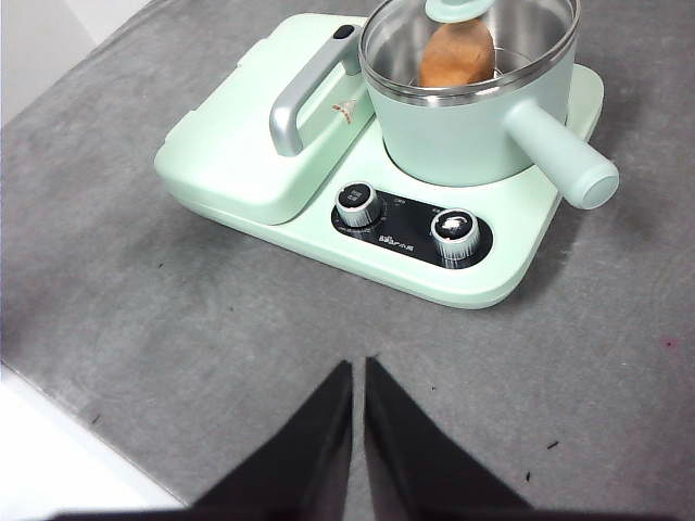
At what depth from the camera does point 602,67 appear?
50.2 centimetres

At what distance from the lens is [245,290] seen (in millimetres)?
460

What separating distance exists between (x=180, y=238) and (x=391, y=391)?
0.468 metres

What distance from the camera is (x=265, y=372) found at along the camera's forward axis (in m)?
0.403

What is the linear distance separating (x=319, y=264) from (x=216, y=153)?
0.449 feet

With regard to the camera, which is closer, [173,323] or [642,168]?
[642,168]

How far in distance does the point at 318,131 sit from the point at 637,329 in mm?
288

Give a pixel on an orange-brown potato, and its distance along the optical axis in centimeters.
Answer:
(456, 52), 35.9 centimeters

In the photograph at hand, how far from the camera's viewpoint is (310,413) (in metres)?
0.094

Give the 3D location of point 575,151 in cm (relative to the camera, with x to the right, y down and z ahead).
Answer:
(13.0, -6.4, 29.4)

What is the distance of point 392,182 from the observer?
0.409 meters

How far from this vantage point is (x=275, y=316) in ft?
1.423

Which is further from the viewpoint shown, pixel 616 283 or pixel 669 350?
pixel 616 283

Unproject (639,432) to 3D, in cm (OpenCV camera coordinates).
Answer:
(17.7, 10.9, 30.8)

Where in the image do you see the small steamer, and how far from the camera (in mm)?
(469, 109), 322 mm

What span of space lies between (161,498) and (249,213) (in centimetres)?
23.0

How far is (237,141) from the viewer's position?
17.50 inches

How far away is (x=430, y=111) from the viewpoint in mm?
331

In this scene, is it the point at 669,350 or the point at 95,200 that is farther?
the point at 95,200

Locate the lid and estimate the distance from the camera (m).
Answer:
(467, 33), 0.357 m
